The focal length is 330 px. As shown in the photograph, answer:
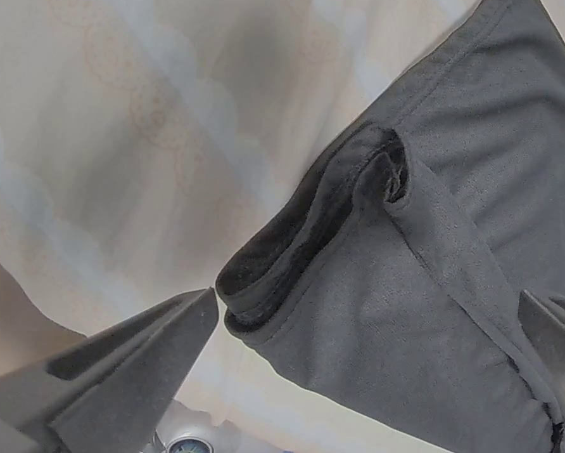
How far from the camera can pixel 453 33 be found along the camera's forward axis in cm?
14.5

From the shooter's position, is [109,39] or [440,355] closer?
[109,39]

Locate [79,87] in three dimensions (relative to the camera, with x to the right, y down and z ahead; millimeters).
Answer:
(-78, -46, 110)

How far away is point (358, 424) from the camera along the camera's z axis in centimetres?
19.5

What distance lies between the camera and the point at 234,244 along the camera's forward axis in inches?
5.61

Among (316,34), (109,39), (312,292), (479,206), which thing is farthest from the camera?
(479,206)

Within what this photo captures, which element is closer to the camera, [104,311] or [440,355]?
[104,311]

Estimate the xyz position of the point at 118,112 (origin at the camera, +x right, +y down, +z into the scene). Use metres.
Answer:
(-0.063, -0.039, 0.116)

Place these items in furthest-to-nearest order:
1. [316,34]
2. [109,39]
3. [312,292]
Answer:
[312,292] → [316,34] → [109,39]

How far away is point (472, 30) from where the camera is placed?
14.7cm

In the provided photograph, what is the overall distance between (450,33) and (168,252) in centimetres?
18.3

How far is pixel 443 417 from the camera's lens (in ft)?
0.69

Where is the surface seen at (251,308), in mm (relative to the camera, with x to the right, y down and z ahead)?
(-14, 35, 147)

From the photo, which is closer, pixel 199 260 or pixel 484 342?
pixel 199 260

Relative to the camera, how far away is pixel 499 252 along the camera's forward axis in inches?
7.61

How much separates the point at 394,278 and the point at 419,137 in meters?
0.07

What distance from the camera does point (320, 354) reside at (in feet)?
0.54

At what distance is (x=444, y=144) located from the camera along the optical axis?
16.0 centimetres

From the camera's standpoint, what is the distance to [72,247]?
12.6 centimetres

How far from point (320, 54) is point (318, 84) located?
0.53 inches

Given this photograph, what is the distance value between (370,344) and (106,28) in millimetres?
187

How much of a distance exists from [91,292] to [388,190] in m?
0.13

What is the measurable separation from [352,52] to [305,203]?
0.239 feet
